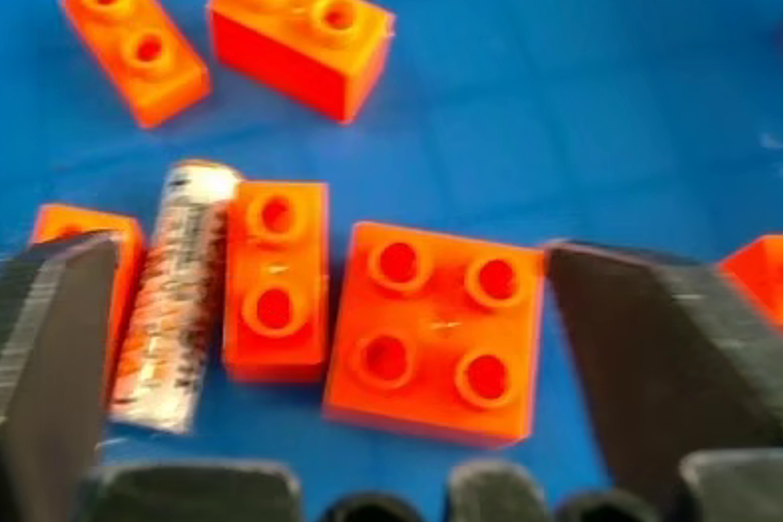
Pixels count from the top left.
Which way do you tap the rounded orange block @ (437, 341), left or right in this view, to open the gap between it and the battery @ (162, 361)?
Right.
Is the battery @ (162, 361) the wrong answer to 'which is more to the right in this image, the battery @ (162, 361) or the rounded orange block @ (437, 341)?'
Yes.
